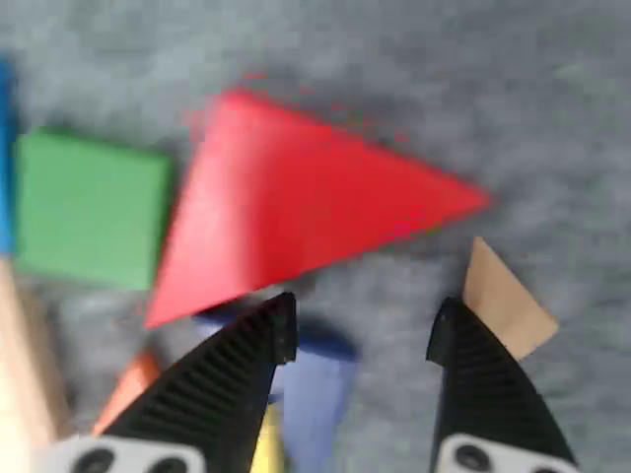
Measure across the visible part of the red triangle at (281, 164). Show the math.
Physical size ≈ 4.5 cm
Edge pixels: (256, 95), (319, 267)
Size in pixels = √((319 − 256)² + (267 − 95)²) = 183 px
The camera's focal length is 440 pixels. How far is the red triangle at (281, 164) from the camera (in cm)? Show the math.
Depth = focal length × physical size / size in pixels = 440 × 4.5 / 183 = 10.8 cm
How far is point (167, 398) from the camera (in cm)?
8.7
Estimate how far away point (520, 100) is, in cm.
10.5
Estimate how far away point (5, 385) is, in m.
0.134
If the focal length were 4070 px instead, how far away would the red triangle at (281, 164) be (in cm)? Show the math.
Depth = focal length × physical size / size in pixels = 4070 × 4.5 / 183 = 100.1 cm
